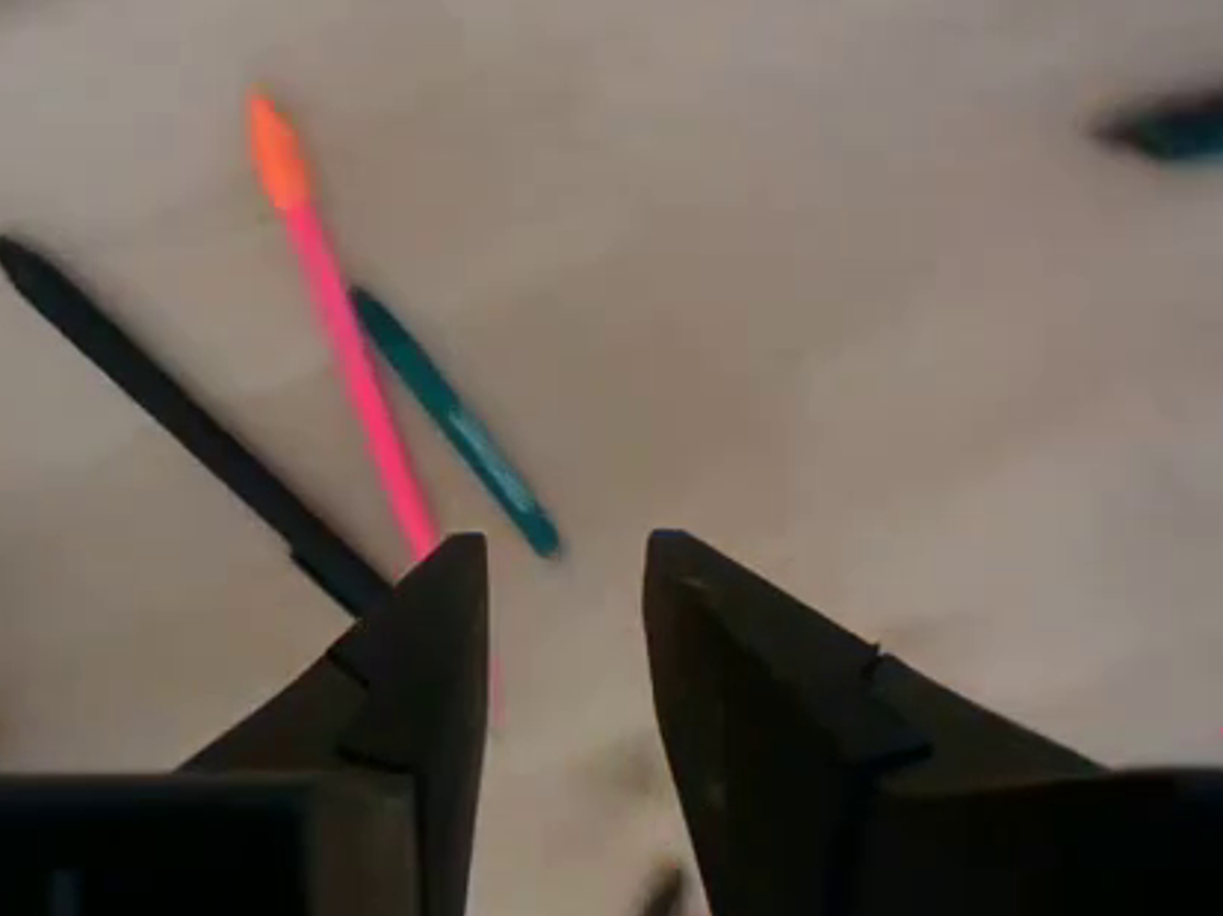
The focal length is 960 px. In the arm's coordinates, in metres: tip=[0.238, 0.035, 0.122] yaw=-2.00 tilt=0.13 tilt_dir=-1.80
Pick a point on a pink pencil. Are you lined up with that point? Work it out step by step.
Pink pencil: at (350, 364)
Going straight down, the gripper lands at: (443, 322)
Error right in the picture ≈ -0.024 m
Error up in the picture ≈ -0.011 m
Picture right, in the arm's axes = (cos(yaw), sin(yaw)) = (cos(-2.00), sin(-2.00)) = (-0.416, -0.909)
Picture up, in the arm's axes = (-sin(yaw), cos(yaw)) = (0.909, -0.416)
Move = error right × picture right + error up × picture up = -0.024 × (-0.416, -0.909) + (-0.011) × (0.909, -0.416) = (0.000, 0.026) m
Goal = tip + move = (0.238, 0.035) + (0.000, 0.026) = (0.238, 0.061) m
Length of the move = √(0.000² + 0.026²) = 0.026 m
Lined up (within 0.02 m)? 0.026 ≥ 0.02, so no
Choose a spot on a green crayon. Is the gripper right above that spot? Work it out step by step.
Green crayon: at (456, 424)
Going straight down, the gripper lands at: (443, 322)
Error right in the picture ≈ 0.002 m
Error up in the picture ≈ -0.026 m
Picture right, in the arm's axes = (cos(yaw), sin(yaw)) = (cos(-2.00), sin(-2.00)) = (-0.416, -0.909)
Picture up, in the arm's axes = (-sin(yaw), cos(yaw)) = (0.909, -0.416)
Move = error right × picture right + error up × picture up = 0.002 × (-0.416, -0.909) + (-0.026) × (0.909, -0.416) = (-0.024, 0.009) m
Goal = tip + move = (0.238, 0.035) + (-0.024, 0.009) = (0.214, 0.044) m
Length of the move = √((-0.024)² + 0.009²) = 0.026 m
Lined up (within 0.02 m)? 0.026 ≥ 0.02, so no
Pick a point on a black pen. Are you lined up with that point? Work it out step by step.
Black pen: at (175, 424)
Going straight down, the gripper lands at: (443, 322)
Error right in the picture ≈ -0.067 m
Error up in the picture ≈ -0.023 m
Picture right, in the arm's axes = (cos(yaw), sin(yaw)) = (cos(-2.00), sin(-2.00)) = (-0.416, -0.909)
Picture up, in the arm's axes = (-sin(yaw), cos(yaw)) = (0.909, -0.416)
Move = error right × picture right + error up × picture up = -0.067 × (-0.416, -0.909) + (-0.023) × (0.909, -0.416) = (0.007, 0.070) m
Goal = tip + move = (0.238, 0.035) + (0.007, 0.070) = (0.245, 0.105) m
Length of the move = √(0.007² + 0.070²) = 0.070 m
Lined up (within 0.02 m)? 0.070 ≥ 0.02, so no
